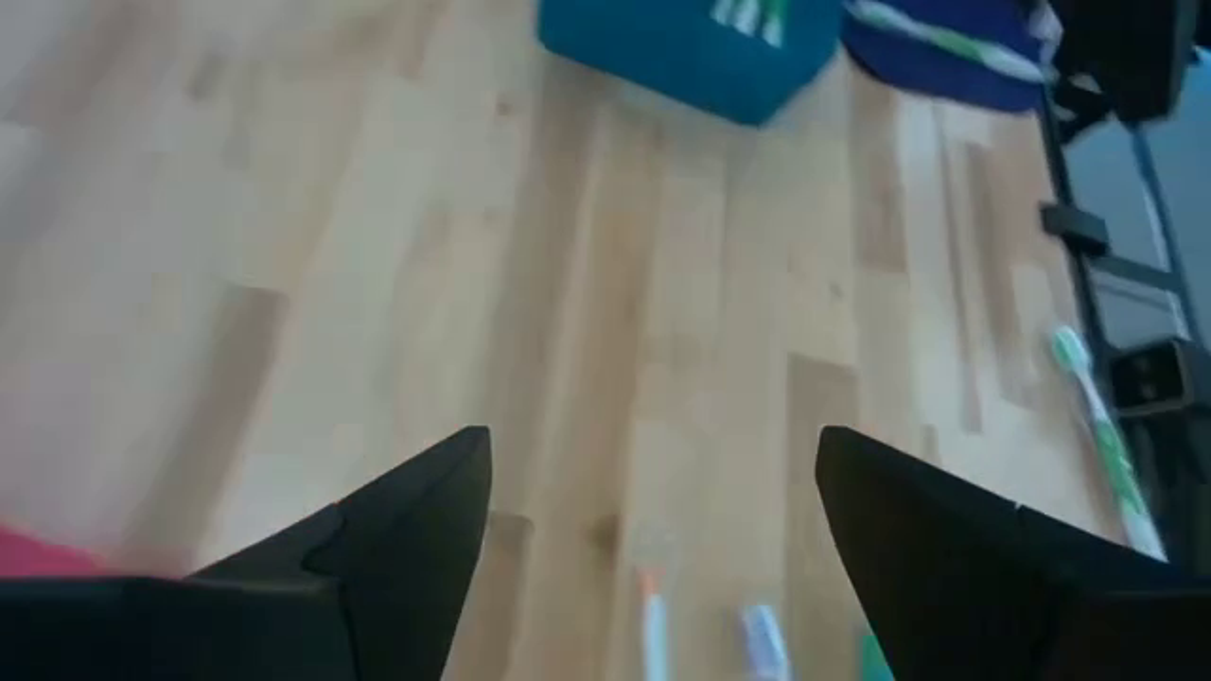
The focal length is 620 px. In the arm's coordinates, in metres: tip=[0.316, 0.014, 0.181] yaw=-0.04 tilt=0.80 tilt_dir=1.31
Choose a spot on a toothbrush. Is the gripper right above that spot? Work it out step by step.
Toothbrush: pixel (1070, 350)
Going straight down, the gripper lands at: (540, 560)
Offset right in the image ≈ 0.346 m
Offset up in the image ≈ 0.139 m
Image right, in the arm's axes = (cos(yaw), sin(yaw)) = (cos(-0.04), sin(-0.04)) = (0.999, -0.040)
Image up, in the arm's axes = (-sin(yaw), cos(yaw)) = (0.040, 0.999)
Move = offset right * image right + offset up * image up = 0.346 * (0.999, -0.040) + 0.139 * (0.040, 0.999) = (0.351, 0.125) m
New position = tip + move = (0.316, 0.014) + (0.351, 0.125) = (0.667, 0.139) m
Distance to move = sqrt(0.351^2 + 0.125^2) = 0.373 m
Lined up (within 0.02 m)? 0.373 >= 0.02, so no
